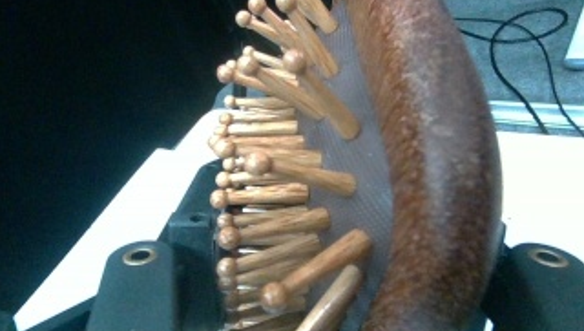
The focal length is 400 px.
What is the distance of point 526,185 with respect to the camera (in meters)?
0.30

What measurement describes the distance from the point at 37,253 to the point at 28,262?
1.19 inches

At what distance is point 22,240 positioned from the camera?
100.5 cm

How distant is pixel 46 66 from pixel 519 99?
125.7 centimetres

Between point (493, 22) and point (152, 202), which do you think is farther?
point (493, 22)

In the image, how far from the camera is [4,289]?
991mm

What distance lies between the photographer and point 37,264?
3.426ft

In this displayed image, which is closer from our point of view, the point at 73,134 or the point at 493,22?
the point at 73,134

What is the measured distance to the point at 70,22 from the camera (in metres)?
1.00

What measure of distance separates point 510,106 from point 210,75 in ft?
3.12

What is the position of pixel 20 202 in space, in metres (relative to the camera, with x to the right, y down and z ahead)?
(-0.694, 0.094, 0.986)

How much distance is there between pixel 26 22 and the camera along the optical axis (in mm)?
923

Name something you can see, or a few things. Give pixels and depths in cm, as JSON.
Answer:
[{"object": "wooden hairbrush", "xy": [404, 160], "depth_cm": 5.4}]

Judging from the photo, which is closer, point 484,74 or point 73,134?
point 73,134

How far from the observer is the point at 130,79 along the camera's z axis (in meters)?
1.16

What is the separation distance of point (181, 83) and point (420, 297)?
52.93 inches

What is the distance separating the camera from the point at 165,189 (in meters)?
0.43

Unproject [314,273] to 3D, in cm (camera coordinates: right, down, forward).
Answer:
(0.4, 1.9, 7.1)
